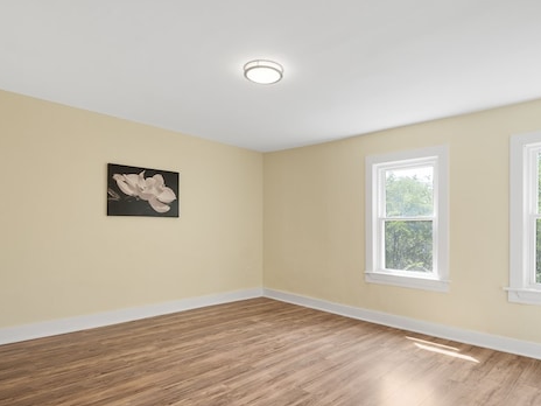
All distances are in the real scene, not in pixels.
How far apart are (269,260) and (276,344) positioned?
8.12ft

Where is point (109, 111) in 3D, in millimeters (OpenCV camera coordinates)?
(-1924, -1090, 4171)

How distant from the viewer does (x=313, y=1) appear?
2.03 meters

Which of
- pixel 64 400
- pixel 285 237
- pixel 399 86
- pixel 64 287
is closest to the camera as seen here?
pixel 64 400

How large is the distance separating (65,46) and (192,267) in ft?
10.9

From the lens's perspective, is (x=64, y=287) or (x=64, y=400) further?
(x=64, y=287)

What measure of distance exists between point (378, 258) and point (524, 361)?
188 cm

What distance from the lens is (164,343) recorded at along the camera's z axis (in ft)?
11.7

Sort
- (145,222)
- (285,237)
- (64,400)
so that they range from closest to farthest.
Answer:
(64,400) → (145,222) → (285,237)

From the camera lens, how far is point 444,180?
13.0ft

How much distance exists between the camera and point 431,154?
4090 millimetres

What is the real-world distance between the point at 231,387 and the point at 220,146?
3.80 m

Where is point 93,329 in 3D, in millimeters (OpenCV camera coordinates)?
(-2059, 1480, 4034)

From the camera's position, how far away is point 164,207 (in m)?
4.81

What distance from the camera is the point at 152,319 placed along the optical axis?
14.7ft

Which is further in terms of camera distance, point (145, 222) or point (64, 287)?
point (145, 222)

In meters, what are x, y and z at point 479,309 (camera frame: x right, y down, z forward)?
(2.25, 1.14, 3.65)

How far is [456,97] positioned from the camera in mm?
3391

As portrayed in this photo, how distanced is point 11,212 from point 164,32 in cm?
261

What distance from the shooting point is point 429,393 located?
252 centimetres

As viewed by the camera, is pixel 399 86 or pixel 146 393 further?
pixel 399 86

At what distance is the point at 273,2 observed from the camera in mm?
2046

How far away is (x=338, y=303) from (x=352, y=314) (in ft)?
0.91
